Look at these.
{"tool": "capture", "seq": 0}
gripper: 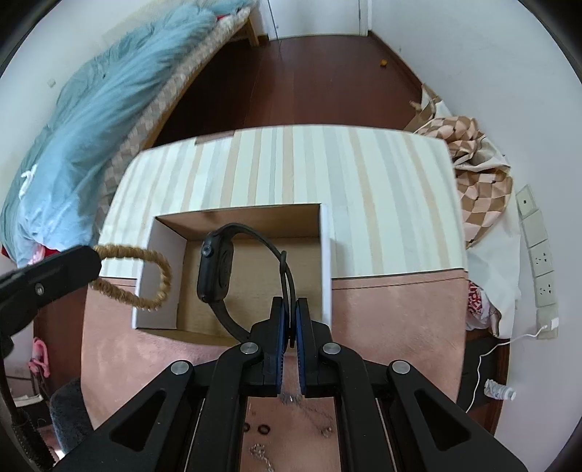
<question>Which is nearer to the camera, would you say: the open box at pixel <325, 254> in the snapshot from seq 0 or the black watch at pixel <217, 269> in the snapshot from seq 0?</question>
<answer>the black watch</answer>
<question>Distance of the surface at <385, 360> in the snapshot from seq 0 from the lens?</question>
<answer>7.5 inches</answer>
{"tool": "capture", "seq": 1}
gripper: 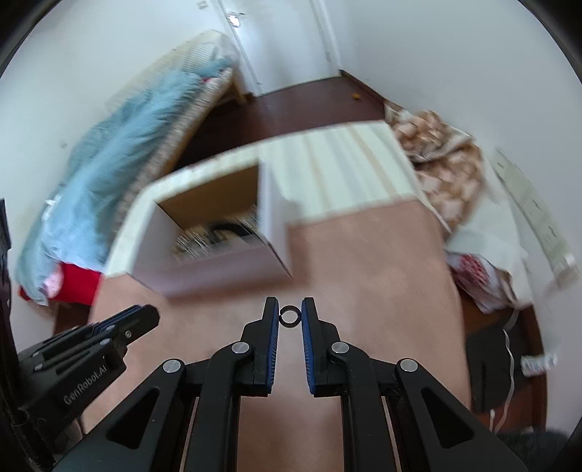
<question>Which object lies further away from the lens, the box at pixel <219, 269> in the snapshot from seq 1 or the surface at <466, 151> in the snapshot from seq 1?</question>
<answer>the surface at <466, 151> in the snapshot from seq 1</answer>
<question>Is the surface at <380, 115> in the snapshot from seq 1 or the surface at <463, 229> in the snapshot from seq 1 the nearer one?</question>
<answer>the surface at <463, 229> in the snapshot from seq 1</answer>
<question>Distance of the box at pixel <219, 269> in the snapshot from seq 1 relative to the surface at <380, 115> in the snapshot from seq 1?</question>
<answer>57.6 inches</answer>
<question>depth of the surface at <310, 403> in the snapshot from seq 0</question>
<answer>7.4 inches</answer>
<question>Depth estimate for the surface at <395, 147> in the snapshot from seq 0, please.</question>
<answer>10.8 inches</answer>
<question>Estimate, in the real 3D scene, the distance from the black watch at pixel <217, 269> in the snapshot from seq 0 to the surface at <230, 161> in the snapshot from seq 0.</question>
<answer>9.6 inches</answer>
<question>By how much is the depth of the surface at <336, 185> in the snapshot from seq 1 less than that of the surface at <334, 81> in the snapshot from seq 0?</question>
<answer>29.2 inches</answer>
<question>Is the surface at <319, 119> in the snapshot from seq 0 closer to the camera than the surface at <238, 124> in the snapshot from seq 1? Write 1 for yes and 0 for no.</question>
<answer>1</answer>
